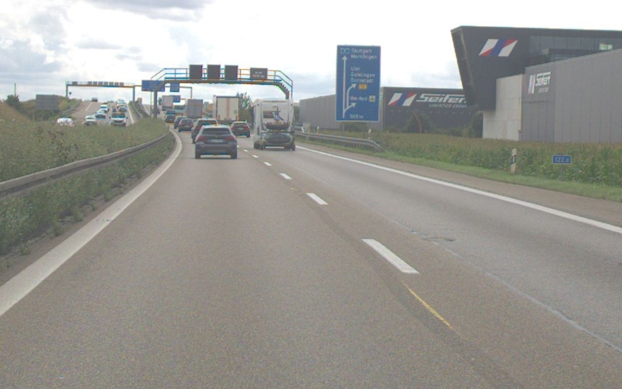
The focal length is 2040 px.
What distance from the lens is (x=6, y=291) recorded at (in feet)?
59.4

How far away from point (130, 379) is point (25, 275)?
7.81 meters

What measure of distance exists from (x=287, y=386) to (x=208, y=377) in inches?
23.0

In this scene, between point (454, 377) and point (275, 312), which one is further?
point (275, 312)

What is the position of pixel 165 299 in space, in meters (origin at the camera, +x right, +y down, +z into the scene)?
(-1.25, 0.89, 17.53)

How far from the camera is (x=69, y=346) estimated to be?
13807mm

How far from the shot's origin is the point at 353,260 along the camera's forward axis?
22438mm

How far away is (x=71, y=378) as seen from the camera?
12251 mm

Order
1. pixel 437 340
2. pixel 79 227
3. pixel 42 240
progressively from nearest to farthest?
1. pixel 437 340
2. pixel 42 240
3. pixel 79 227

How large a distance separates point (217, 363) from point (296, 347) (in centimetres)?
107

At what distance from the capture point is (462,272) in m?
20.9

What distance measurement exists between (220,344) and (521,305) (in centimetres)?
402

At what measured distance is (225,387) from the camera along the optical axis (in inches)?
465

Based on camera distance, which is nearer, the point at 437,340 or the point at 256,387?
the point at 256,387

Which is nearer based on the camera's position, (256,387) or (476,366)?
(256,387)

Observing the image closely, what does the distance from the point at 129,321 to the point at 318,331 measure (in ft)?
5.03

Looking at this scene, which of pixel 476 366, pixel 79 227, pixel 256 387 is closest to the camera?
pixel 256 387

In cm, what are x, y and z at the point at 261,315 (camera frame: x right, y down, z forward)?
(-39, 94, 1610)

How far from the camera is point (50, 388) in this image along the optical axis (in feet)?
38.1

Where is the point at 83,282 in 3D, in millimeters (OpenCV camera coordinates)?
(-2114, 816, 19019)

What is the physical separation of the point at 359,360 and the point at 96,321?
9.81 ft

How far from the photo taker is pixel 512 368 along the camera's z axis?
1283 centimetres

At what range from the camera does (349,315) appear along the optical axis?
16.2 metres
